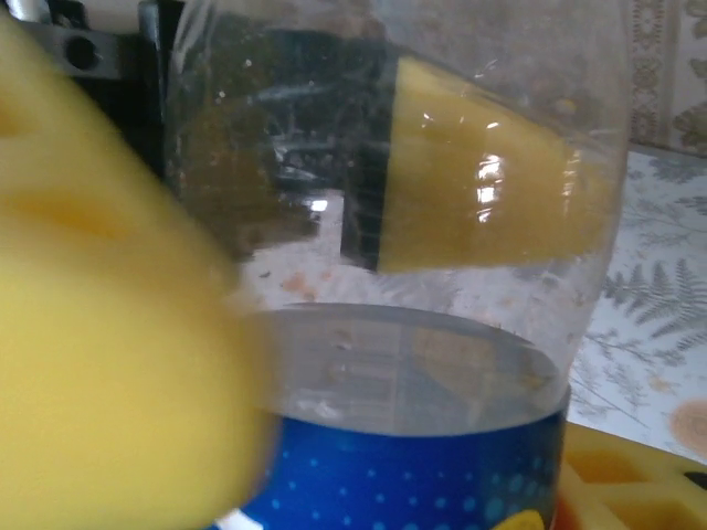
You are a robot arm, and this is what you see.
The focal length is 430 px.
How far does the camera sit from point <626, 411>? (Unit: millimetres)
367 mm.
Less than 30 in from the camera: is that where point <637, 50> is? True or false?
True.
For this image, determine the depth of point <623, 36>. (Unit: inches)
19.2 in.
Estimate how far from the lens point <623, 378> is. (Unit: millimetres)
384 mm.
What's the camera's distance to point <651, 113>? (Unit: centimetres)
53.4 cm.
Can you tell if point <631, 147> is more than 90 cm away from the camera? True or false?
False.
